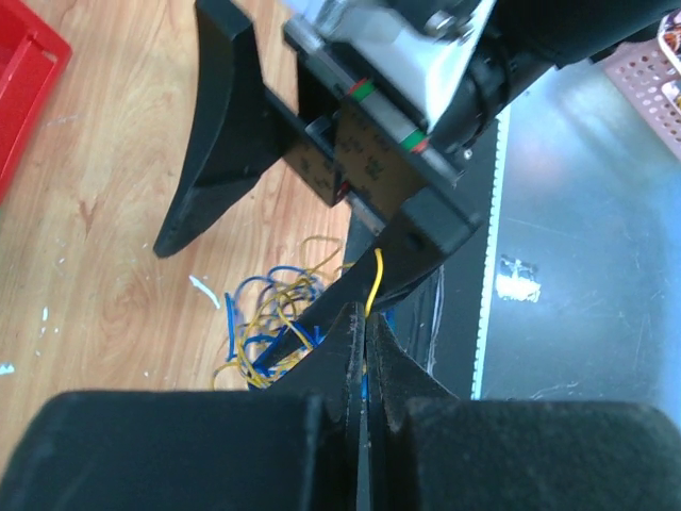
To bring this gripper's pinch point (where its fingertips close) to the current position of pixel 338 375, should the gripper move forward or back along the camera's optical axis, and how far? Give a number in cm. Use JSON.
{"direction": "back", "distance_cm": 6.0}

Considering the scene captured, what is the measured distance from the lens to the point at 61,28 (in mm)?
349

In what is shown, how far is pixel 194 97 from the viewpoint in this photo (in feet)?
1.248

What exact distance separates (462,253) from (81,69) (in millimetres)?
361

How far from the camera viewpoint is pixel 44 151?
1.103ft

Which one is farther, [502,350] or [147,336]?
[502,350]

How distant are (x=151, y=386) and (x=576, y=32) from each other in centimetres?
34.0

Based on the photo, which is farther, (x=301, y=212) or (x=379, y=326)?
(x=301, y=212)

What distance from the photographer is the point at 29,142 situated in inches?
13.14

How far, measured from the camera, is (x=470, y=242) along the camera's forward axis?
466 mm

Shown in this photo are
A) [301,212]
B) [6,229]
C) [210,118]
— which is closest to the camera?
[210,118]

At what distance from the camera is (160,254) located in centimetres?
22.0

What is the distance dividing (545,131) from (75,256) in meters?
0.493

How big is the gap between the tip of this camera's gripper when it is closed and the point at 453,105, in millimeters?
88

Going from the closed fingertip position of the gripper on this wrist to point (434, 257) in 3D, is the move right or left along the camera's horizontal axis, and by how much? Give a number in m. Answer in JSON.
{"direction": "right", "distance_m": 0.021}

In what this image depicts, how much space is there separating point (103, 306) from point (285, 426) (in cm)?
34.9

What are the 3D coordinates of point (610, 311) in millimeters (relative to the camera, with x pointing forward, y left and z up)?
(535, -327, -68)

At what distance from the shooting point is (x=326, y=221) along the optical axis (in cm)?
41.1

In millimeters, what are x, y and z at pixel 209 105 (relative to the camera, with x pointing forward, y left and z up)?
(179, 50, 57)

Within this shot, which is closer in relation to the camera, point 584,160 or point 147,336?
point 147,336

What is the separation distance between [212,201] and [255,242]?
0.170m

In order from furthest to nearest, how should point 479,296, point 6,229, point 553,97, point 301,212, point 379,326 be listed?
1. point 553,97
2. point 479,296
3. point 301,212
4. point 6,229
5. point 379,326

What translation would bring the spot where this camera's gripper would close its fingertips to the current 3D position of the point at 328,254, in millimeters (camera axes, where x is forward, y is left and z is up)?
(260, 18, 20)

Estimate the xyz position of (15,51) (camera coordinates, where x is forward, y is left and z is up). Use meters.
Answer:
(0.330, 0.225, 0.141)

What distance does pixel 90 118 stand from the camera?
0.350 metres

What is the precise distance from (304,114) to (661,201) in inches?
23.84

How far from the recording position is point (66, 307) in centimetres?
33.1
